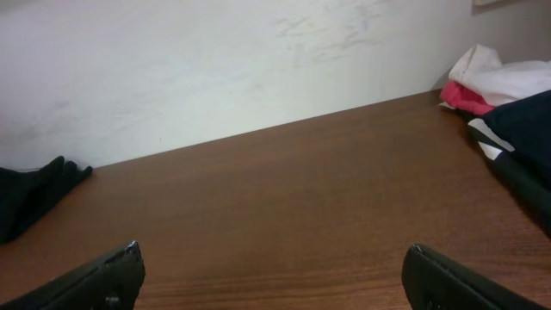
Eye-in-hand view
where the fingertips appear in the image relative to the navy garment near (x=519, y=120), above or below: Below.
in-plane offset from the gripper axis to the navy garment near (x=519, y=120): Right 30.2 centimetres, then down 3.2 centimetres.
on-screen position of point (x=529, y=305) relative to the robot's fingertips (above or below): Below.
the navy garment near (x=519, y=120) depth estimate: 34.0 centimetres.
